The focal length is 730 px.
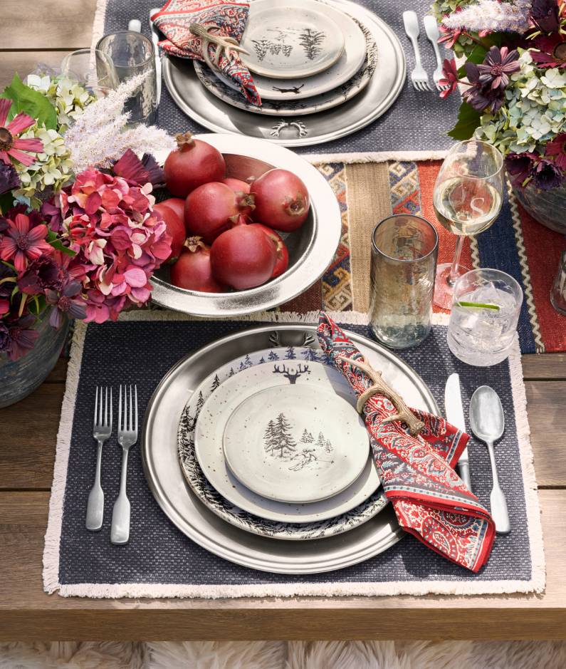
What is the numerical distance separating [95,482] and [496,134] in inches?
27.8

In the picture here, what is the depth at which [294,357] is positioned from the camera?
3.27ft

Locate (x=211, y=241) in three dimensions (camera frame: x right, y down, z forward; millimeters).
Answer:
(-101, -132, 1035)

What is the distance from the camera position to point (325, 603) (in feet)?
2.76

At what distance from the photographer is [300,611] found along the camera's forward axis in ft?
2.76

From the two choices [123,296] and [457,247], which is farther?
[457,247]

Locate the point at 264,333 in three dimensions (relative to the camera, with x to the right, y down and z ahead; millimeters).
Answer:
(-26, -1, 1029)

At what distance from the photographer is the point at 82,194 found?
83 cm

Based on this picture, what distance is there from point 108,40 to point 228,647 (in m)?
1.06

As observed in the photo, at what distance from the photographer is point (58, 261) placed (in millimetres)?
805

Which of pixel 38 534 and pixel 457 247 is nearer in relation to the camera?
pixel 38 534

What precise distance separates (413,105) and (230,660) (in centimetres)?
99

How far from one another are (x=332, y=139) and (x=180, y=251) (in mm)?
392

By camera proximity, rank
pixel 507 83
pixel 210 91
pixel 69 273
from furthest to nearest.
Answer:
1. pixel 210 91
2. pixel 507 83
3. pixel 69 273

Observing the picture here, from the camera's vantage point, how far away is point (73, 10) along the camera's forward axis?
152 centimetres

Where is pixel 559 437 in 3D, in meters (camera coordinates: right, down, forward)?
(0.37, 0.14, 0.97)

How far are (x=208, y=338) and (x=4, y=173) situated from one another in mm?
401

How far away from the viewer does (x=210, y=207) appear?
1013mm

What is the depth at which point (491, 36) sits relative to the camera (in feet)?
3.46

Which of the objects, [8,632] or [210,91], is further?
[210,91]

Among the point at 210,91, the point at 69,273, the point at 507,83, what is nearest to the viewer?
the point at 69,273

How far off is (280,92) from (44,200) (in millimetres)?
574

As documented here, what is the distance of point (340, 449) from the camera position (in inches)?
35.8
